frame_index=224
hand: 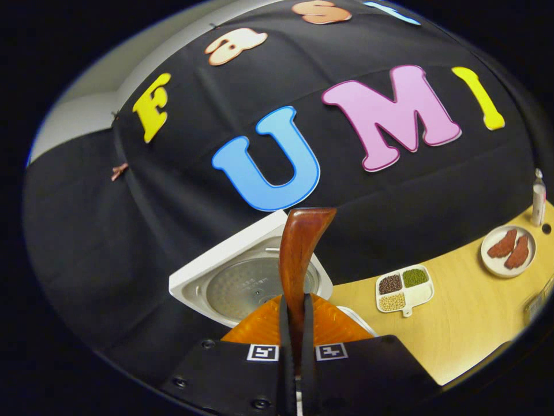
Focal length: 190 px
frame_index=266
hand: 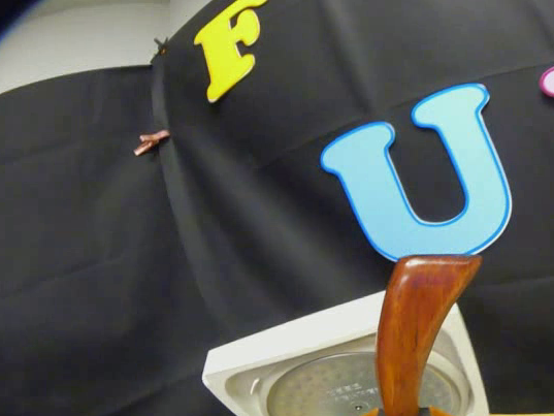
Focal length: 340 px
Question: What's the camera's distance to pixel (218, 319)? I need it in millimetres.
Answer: Close to 744 millimeters.

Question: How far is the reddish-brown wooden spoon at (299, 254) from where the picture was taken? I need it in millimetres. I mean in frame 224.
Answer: Estimated at 105 millimeters.

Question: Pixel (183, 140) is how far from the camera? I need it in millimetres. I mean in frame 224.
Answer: Roughly 567 millimeters from the viewpoint.

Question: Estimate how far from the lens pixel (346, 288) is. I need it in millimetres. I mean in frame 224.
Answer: It's roughly 512 millimeters from the lens.

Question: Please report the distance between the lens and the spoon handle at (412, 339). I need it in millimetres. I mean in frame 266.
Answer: It's 91 millimeters away.

